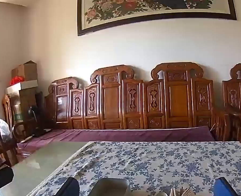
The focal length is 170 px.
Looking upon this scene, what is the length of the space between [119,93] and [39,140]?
104.2 centimetres

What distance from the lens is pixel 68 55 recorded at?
80.93 inches

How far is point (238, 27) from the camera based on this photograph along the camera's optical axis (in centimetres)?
129.6

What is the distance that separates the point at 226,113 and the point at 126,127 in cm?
101.1

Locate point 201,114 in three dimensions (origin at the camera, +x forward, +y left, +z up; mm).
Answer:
(1435, -765, -133)

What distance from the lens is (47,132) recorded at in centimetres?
196.1

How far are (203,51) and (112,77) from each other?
994mm

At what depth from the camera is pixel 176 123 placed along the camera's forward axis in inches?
59.53

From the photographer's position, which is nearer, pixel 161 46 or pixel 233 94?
pixel 233 94

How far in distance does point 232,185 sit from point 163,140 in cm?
80.1

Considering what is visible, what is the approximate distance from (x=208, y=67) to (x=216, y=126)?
2.053ft

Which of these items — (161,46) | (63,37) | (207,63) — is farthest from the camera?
(63,37)

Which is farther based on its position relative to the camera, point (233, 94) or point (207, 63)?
point (207, 63)

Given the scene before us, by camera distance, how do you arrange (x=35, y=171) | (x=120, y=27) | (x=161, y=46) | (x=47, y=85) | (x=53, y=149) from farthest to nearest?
1. (x=47, y=85)
2. (x=120, y=27)
3. (x=161, y=46)
4. (x=53, y=149)
5. (x=35, y=171)

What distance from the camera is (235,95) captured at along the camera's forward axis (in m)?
1.325

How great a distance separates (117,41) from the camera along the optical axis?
5.897 ft

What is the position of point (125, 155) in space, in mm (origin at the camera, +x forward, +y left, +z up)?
(840, -21, -302)

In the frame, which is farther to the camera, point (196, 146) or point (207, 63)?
point (207, 63)

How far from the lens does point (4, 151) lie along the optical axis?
154.5 centimetres

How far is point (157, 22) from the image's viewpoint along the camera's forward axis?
1619mm

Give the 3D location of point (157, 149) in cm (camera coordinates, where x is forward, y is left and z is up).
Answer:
(84.3, -20.1, -27.8)

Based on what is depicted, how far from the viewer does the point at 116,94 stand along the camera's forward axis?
1784 mm

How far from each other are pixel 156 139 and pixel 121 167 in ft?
2.096
